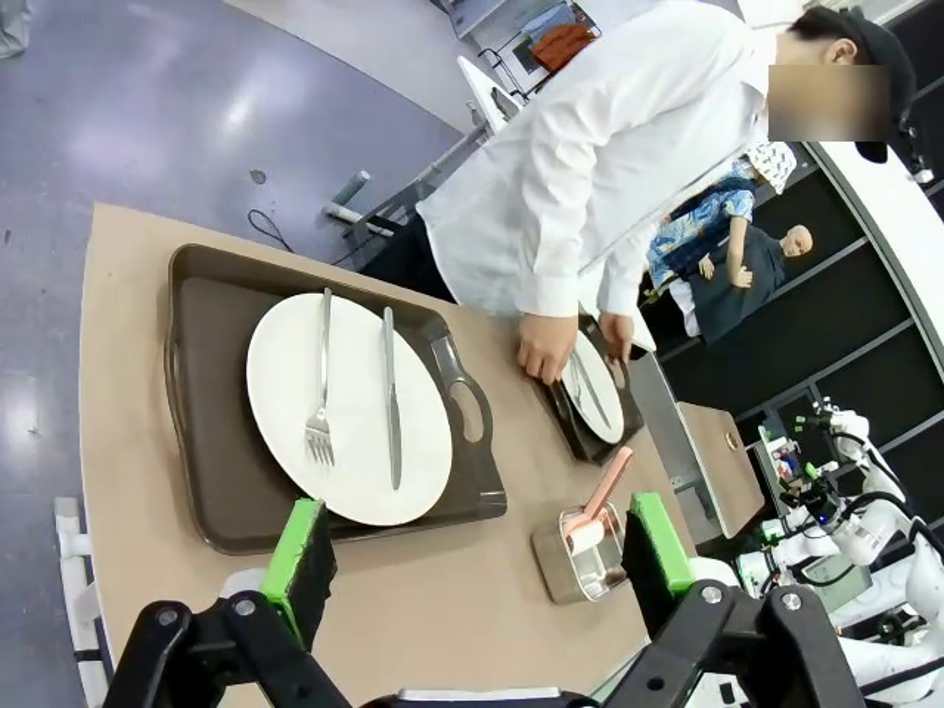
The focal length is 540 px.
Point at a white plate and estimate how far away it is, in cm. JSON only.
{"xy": [356, 487], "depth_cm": 48.6}
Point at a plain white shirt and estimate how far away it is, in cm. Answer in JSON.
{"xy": [654, 109], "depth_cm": 66.3}
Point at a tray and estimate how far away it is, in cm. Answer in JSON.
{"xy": [224, 291], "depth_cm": 48.5}
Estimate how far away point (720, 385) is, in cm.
446.5
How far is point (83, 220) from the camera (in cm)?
108.5
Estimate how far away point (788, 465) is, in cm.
383.3
